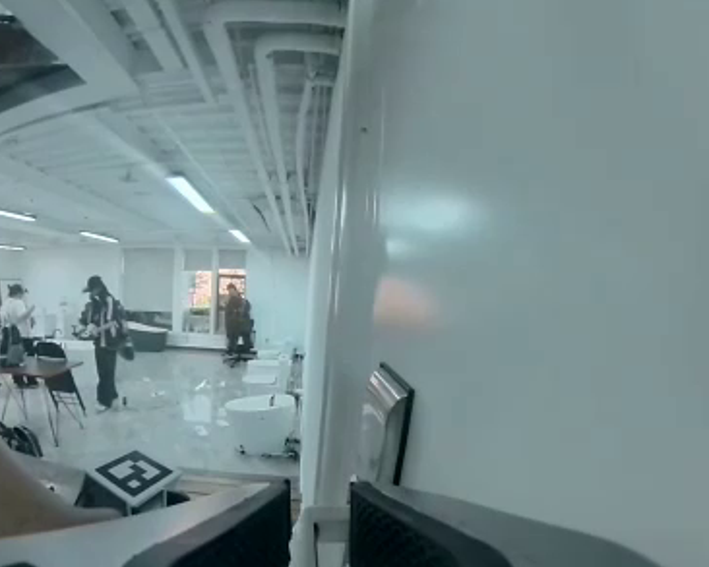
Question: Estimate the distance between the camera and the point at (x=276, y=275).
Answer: about 442 centimetres

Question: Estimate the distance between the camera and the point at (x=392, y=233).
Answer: about 24 centimetres

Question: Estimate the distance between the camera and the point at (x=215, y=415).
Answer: about 294 centimetres

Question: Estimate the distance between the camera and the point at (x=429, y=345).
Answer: about 15 centimetres

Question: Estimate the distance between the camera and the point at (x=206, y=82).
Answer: about 127 centimetres

